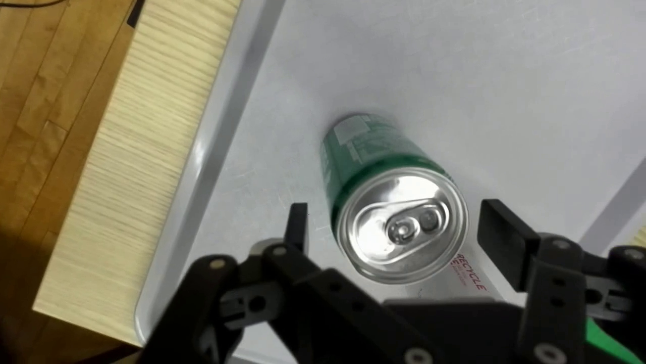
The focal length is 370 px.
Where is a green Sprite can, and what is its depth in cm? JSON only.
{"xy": [395, 200], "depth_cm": 14.5}
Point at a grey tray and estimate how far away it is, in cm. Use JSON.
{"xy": [505, 80], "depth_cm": 23.3}
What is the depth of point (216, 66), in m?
0.22
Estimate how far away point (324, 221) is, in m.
0.26
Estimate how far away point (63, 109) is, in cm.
92.1
